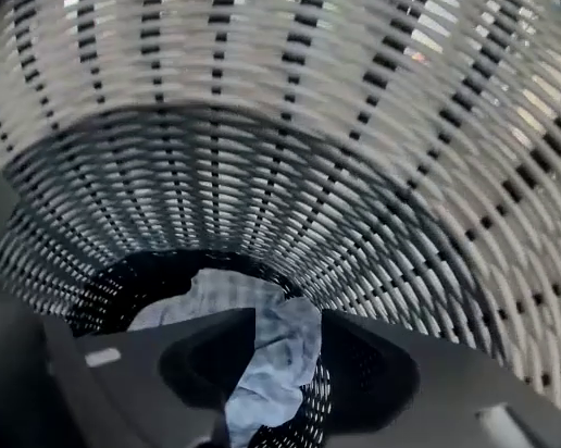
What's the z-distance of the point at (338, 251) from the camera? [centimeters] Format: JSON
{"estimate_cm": 12.6}
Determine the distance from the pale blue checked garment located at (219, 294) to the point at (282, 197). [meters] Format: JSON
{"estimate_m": 0.138}
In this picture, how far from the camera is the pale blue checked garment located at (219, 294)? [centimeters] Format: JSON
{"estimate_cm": 17.8}
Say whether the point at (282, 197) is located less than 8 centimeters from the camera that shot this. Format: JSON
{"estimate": false}
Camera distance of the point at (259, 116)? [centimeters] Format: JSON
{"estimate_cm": 8.2}
